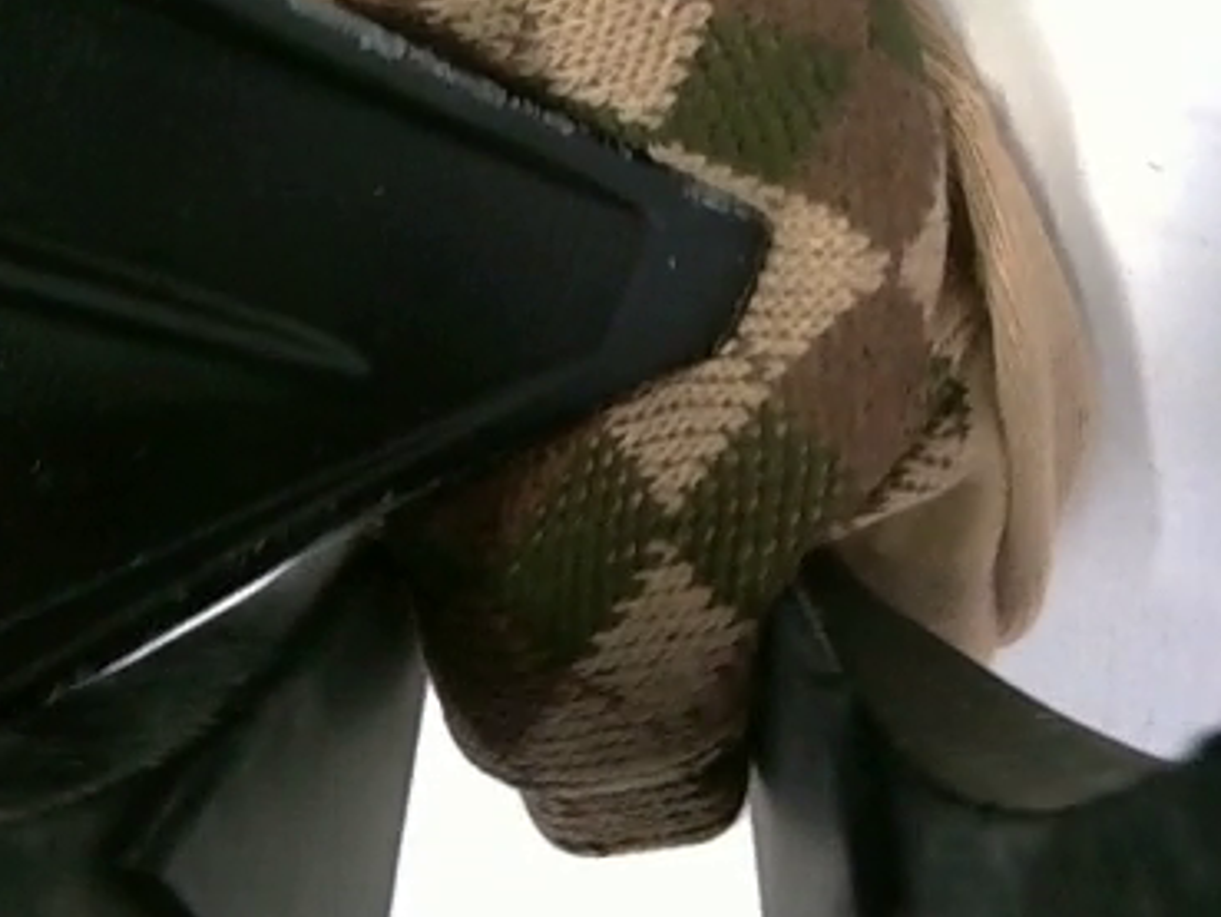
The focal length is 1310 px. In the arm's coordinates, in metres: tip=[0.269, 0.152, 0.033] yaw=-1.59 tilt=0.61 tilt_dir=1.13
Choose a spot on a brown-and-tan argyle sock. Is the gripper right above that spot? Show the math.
Brown-and-tan argyle sock: pixel (772, 193)
Where the gripper would land: (678, 409)
Gap right in the image ≈ 0.026 m
Gap up in the image ≈ 0.054 m
Image right, in the arm's axes = (cos(yaw), sin(yaw)) = (cos(-1.59), sin(-1.59)) = (-0.019, -1.000)
Image up, in the arm's axes = (-sin(yaw), cos(yaw)) = (1.000, -0.019)
Move = gap right * image right + gap up * image up = 0.026 * (-0.019, -1.000) + 0.054 * (1.000, -0.019) = (0.054, -0.027) m
Target = tip + move = (0.269, 0.152) + (0.054, -0.027) = (0.323, 0.125) m
Distance to move = sqrt(0.054^2 + (-0.027)^2) = 0.060 m
Lined up (within 0.02 m)? 0.060 >= 0.02, so no
